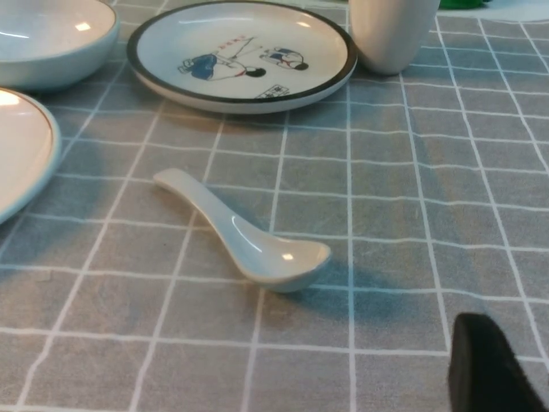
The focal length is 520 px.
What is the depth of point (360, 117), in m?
0.42
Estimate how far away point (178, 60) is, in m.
0.45
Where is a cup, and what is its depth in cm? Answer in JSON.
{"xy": [392, 23], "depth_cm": 42.3}
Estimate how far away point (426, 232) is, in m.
0.32
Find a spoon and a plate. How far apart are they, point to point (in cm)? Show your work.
Spoon: pixel (279, 262), depth: about 28.0 cm
Plate: pixel (244, 58), depth: about 46.3 cm
Offset across the image: about 17.3 cm
Depth offset = 46.3 - 28.0 = 18.3 cm
Straight-line distance = sqrt(offset across the image^2 + depth offset^2) = sqrt(17.3^2 + 18.3^2) = 25.2 cm
